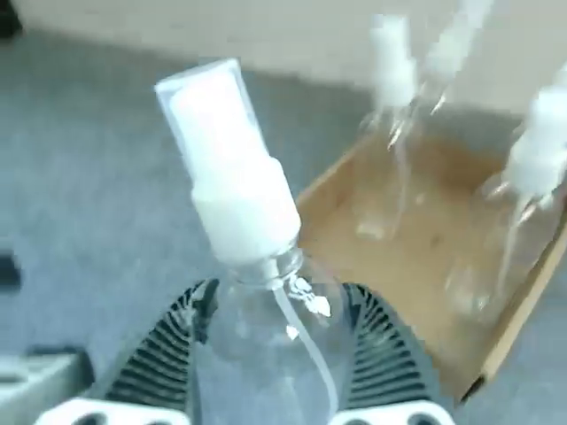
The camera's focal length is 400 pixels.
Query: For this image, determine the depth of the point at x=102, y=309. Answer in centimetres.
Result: 28.0
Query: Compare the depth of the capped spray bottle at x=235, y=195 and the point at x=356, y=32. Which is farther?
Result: point at x=356, y=32
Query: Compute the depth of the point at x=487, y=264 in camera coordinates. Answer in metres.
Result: 0.280
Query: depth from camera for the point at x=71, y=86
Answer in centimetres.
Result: 49.3
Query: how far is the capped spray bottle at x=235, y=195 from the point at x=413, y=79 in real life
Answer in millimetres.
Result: 175
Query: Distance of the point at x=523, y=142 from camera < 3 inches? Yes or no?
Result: No
